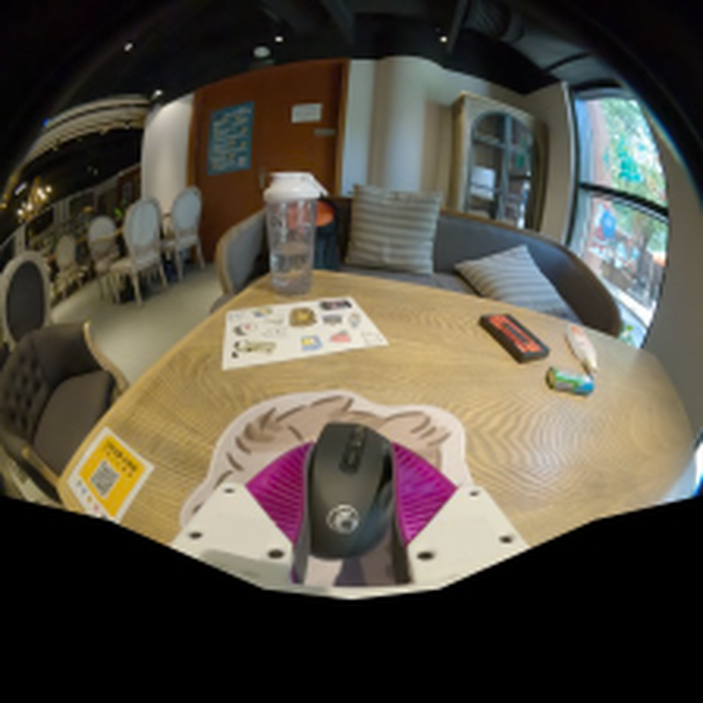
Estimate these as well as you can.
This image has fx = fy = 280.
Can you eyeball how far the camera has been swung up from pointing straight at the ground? roughly 55°
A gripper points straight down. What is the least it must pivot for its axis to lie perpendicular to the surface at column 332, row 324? roughly 0°
